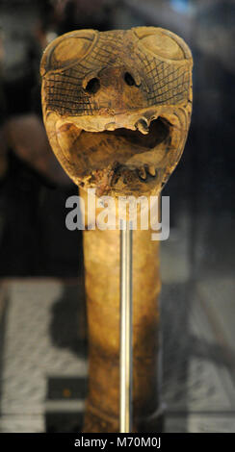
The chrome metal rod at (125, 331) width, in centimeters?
0.9 centimeters
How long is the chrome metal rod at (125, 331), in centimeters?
18.5 centimeters
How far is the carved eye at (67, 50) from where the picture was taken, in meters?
0.650 meters
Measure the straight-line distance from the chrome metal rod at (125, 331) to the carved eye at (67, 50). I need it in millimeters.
249 millimeters
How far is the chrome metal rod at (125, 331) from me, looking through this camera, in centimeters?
68.4 centimeters
